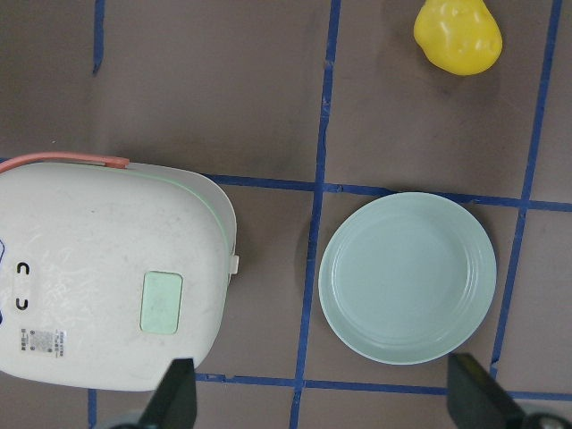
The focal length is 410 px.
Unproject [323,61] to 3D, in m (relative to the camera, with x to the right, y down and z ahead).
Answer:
(0.035, -0.162, 0.444)

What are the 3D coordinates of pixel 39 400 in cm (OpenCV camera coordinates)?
(-30.3, 22.8, 49.4)

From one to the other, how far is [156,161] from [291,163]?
0.486 ft

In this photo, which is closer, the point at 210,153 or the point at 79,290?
the point at 79,290

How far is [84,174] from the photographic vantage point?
284mm

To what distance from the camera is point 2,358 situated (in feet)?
0.94

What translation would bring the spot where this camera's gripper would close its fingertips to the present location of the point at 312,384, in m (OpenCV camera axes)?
(0.015, 0.151, 0.344)

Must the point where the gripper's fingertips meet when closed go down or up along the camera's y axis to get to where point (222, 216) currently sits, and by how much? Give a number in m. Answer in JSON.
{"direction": "up", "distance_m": 0.056}

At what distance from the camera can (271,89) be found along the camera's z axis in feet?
1.47

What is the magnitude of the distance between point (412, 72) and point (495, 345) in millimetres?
341

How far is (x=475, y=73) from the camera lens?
42.7 centimetres

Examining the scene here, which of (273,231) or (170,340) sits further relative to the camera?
(273,231)

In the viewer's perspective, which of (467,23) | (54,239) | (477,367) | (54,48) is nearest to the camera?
(477,367)

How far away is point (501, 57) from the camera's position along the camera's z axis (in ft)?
1.47

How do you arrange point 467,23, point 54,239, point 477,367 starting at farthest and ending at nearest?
point 467,23 > point 54,239 > point 477,367

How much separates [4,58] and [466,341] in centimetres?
60.8

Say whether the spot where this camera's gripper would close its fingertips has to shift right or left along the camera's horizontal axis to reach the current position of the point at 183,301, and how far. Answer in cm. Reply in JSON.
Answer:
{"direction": "left", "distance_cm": 8.6}

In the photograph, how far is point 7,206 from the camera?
27.2 centimetres

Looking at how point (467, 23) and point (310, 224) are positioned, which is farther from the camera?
point (310, 224)

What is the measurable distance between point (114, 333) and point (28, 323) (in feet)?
0.19

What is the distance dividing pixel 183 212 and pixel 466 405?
0.21m

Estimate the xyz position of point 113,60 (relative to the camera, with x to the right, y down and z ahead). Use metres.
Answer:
(-0.188, -0.160, 0.436)

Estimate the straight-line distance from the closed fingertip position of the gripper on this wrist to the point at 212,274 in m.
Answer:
0.15

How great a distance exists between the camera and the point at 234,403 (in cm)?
50.3

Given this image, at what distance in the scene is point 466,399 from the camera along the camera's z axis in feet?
0.43

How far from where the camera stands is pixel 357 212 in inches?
17.68

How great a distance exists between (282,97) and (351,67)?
81mm
